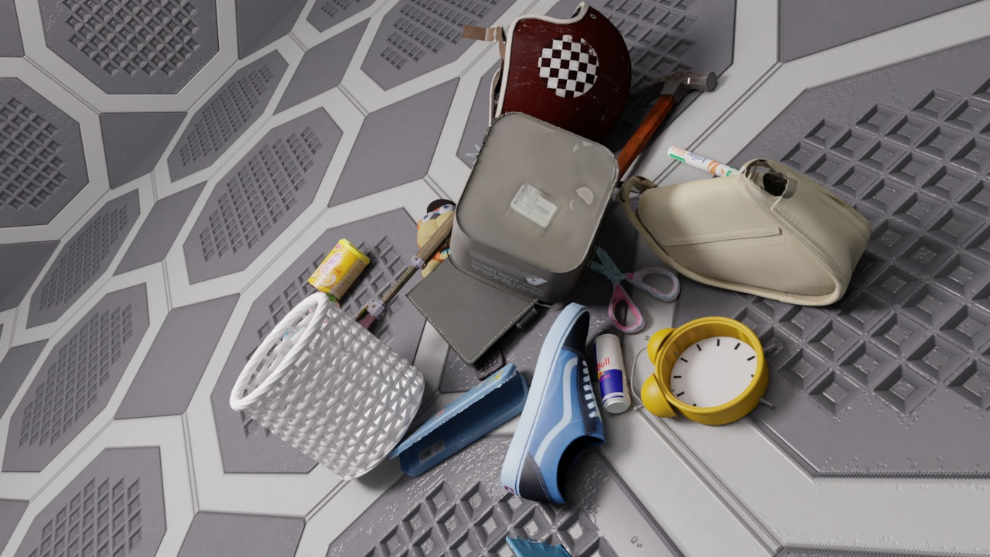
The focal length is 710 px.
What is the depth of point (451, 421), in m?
0.901
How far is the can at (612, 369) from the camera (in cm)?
84.1
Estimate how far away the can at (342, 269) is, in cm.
129.3
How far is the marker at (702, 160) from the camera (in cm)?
94.6
